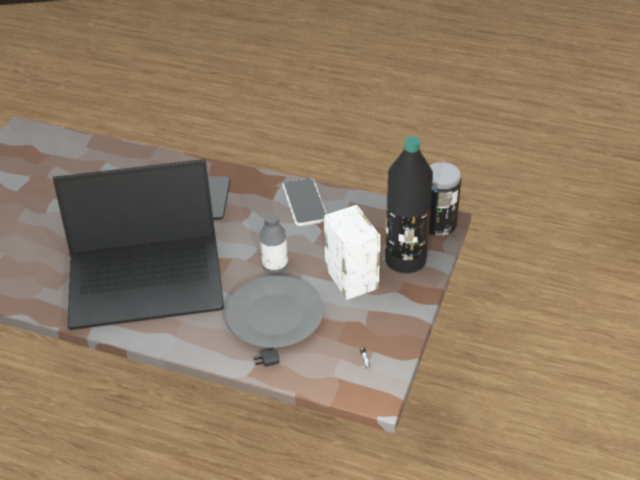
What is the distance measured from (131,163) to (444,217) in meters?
0.769

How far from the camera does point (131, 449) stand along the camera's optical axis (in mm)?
2714

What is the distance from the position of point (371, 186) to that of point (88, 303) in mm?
1780

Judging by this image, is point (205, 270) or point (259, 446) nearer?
point (205, 270)

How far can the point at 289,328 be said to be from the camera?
6.154 feet

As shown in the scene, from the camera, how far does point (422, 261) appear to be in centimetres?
198.2

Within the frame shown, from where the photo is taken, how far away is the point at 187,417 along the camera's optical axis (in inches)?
109.92

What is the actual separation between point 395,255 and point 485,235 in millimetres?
1440

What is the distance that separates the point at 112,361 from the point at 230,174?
38.95 inches

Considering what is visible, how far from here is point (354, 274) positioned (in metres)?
1.896

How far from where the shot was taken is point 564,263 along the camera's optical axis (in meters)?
3.228

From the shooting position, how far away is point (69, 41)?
4344 millimetres

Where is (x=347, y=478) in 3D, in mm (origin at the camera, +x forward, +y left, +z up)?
(2630, -76, -657)

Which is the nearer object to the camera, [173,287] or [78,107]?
[173,287]

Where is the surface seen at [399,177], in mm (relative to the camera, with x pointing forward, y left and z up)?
(1831, -153, 120)

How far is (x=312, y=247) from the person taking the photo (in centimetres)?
205.0

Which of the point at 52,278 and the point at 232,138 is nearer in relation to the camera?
the point at 52,278
